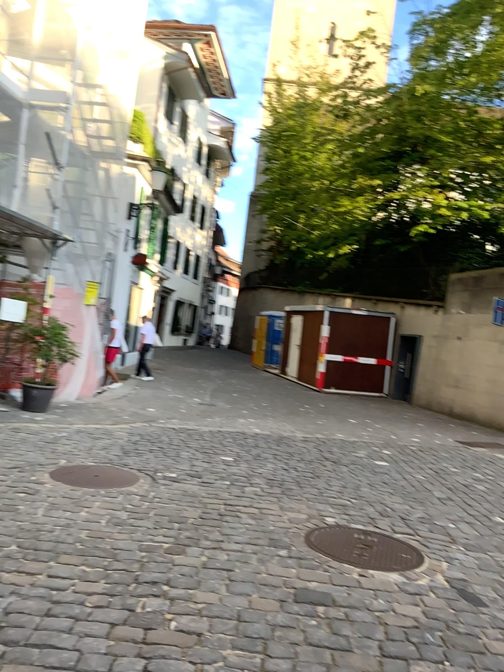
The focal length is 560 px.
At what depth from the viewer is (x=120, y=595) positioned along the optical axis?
2.65 m

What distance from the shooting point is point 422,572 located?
3305 mm

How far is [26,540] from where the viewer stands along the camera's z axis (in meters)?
3.18

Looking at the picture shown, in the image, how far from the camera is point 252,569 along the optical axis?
3.08m

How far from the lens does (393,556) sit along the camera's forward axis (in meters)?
3.42

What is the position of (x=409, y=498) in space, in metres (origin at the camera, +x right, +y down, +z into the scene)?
(1.37, 1.48, 4.86)

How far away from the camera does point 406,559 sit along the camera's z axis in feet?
11.2

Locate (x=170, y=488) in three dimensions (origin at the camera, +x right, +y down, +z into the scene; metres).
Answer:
(-0.63, 1.26, 4.41)

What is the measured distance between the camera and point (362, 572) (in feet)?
10.6

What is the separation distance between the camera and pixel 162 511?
387cm

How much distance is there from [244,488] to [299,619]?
207 centimetres

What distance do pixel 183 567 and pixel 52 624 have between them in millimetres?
816

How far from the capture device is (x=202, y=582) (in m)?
2.86

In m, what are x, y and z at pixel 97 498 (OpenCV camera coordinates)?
(-1.10, 1.21, 3.99)
